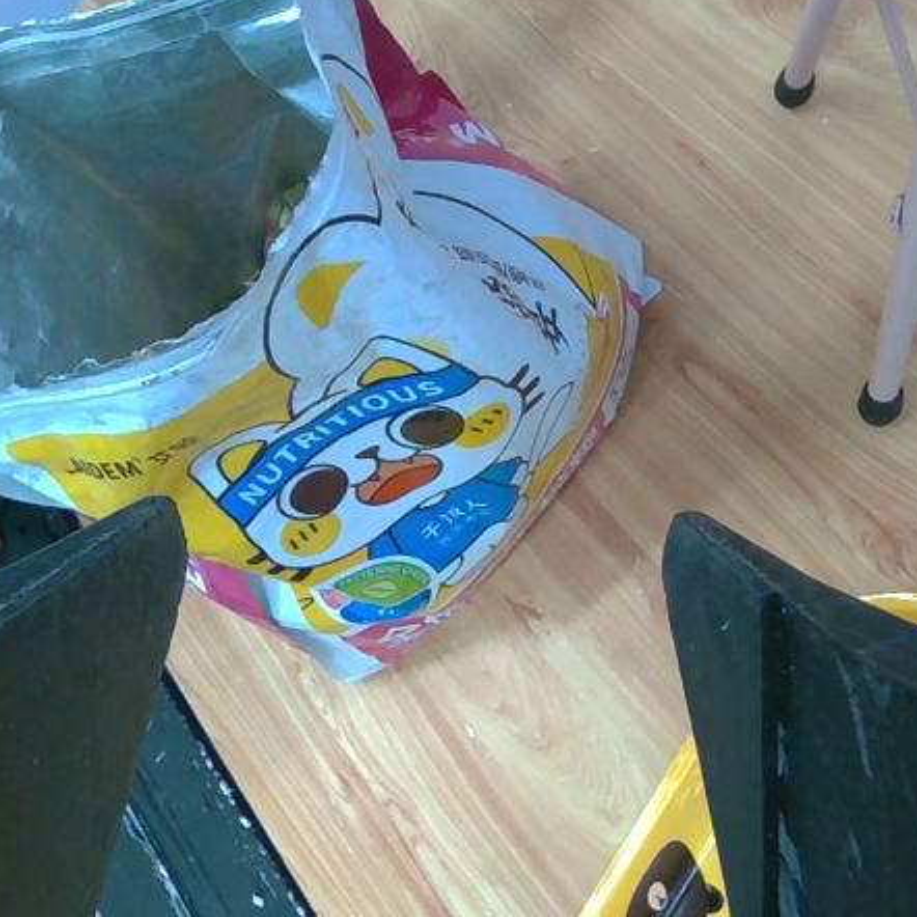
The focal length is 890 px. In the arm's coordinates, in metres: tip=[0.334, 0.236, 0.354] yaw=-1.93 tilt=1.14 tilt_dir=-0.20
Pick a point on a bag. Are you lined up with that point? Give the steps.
Bag: pixel (279, 310)
Spot straight below the gripper: (667, 590)
Error right in the picture: about -0.058 m
Error up in the picture: about 0.060 m
Picture right, in the arm's axes = (cos(yaw), sin(yaw)) = (cos(-1.93), sin(-1.93)) = (-0.352, -0.936)
Picture up, in the arm's axes = (-sin(yaw), cos(yaw)) = (0.936, -0.352)
Move = error right * picture right + error up * picture up = -0.058 * (-0.352, -0.936) + 0.060 * (0.936, -0.352) = (0.077, 0.033) m
New position = tip + move = (0.334, 0.236) + (0.077, 0.033) = (0.411, 0.269) m
Distance to move = sqrt(0.077^2 + 0.033^2) = 0.084 m
Lined up (within 0.02 m)? 0.084 >= 0.02, so no
